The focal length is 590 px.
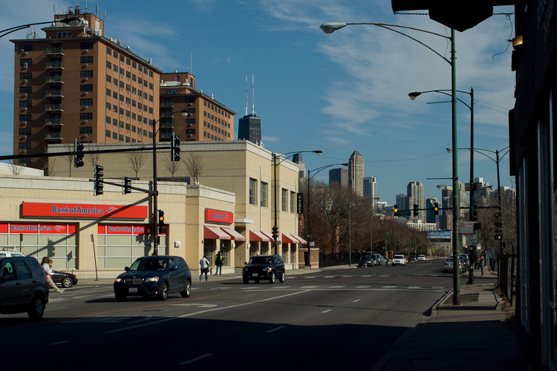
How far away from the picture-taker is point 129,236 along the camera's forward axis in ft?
138

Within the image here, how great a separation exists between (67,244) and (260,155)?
2308cm

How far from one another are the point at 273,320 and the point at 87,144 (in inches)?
1974

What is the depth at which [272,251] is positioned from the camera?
6203cm

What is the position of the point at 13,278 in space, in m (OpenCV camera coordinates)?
(-6.73, 2.37, 14.95)

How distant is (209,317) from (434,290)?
15820 mm

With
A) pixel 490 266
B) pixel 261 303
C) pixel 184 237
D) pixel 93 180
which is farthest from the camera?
pixel 490 266

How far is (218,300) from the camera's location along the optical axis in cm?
2198

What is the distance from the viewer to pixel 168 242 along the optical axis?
4334 centimetres

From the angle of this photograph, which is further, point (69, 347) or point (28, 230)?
point (28, 230)

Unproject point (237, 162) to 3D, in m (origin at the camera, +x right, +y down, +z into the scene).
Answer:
(-3.82, -2.17, 54.44)

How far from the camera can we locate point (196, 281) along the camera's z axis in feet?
125

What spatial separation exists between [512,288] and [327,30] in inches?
368

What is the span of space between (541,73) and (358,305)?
51.1ft

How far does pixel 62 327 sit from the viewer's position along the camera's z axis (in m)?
14.0

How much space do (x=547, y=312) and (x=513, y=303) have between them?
12.5m

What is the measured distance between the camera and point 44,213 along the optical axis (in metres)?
38.8

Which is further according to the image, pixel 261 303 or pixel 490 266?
pixel 490 266

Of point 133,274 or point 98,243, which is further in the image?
point 98,243

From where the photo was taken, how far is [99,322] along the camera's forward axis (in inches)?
592

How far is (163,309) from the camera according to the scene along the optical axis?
18.4 m

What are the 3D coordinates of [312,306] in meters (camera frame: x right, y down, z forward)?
(1.14, 4.11, 19.92)

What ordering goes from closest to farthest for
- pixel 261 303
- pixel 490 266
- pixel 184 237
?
pixel 261 303, pixel 184 237, pixel 490 266
